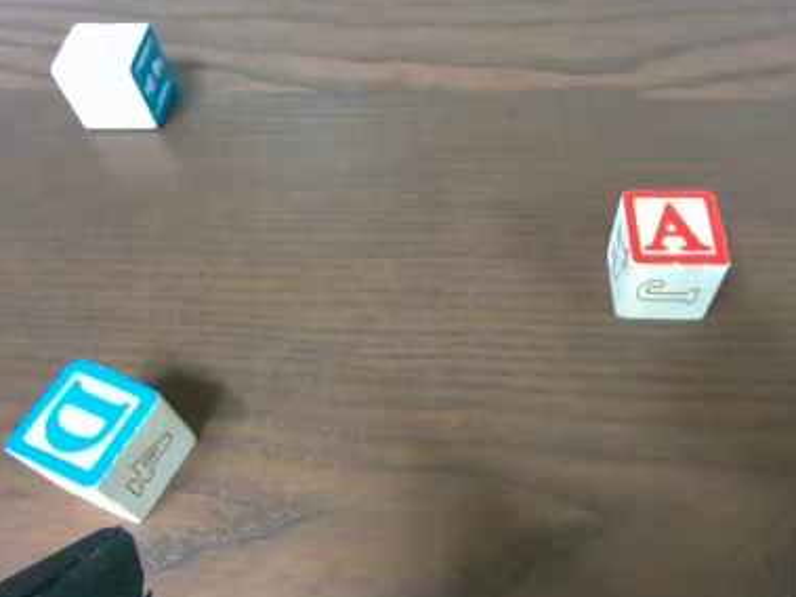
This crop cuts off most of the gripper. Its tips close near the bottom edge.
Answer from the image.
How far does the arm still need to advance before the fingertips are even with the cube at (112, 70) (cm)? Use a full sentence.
Projected onto the approach axis, the distance from the fingertips to the cube at (112, 70) comes to 19.7 centimetres.
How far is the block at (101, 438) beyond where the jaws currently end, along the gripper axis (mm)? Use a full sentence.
In the gripper's forward direction, the gap from the tips to the block at (101, 438) measures 74 millimetres.
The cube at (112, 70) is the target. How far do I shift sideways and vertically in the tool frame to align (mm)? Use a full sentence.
The alignment correction needed for the cube at (112, 70) in the gripper frame is 132 millimetres left and 55 millimetres up.
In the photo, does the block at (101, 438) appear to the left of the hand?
yes
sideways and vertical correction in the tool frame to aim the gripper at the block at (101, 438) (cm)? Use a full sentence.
The sideways and vertical offset from the gripper's axis to the block at (101, 438) is 9.3 centimetres left and 2.6 centimetres down.
